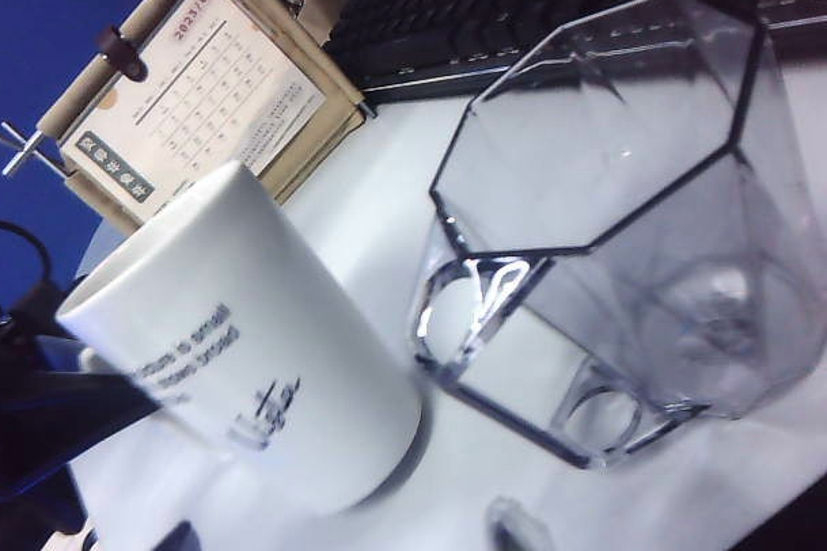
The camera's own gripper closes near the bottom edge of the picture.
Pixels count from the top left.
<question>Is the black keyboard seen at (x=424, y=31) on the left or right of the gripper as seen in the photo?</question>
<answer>right</answer>
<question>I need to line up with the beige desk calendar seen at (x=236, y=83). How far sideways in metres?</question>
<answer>left 0.115</answer>
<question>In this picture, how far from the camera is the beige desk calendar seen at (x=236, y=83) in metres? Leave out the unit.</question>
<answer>0.439</answer>
